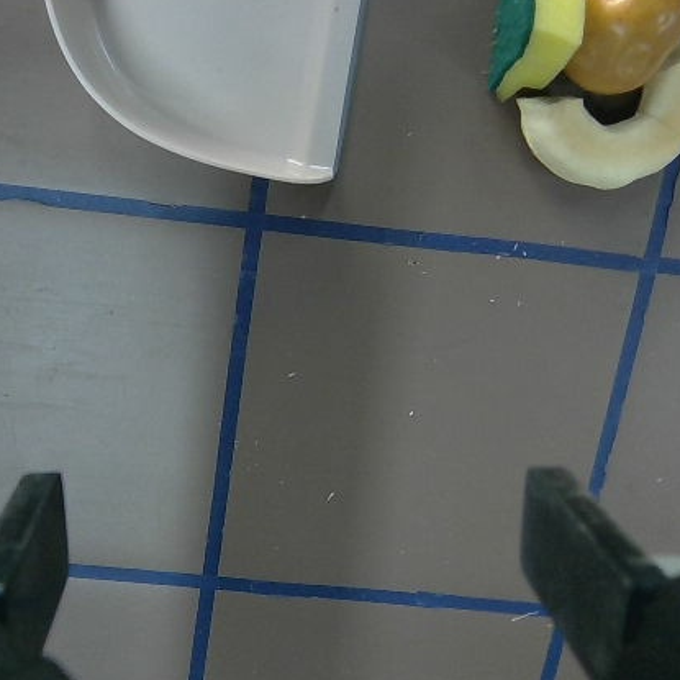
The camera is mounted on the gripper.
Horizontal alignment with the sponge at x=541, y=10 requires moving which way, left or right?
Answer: right
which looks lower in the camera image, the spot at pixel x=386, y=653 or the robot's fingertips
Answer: the spot at pixel x=386, y=653
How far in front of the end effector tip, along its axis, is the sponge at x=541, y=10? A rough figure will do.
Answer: 10 inches
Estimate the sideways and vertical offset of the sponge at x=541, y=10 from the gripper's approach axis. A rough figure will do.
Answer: 5 inches to the right; 5 inches up
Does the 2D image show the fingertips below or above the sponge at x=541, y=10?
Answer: below
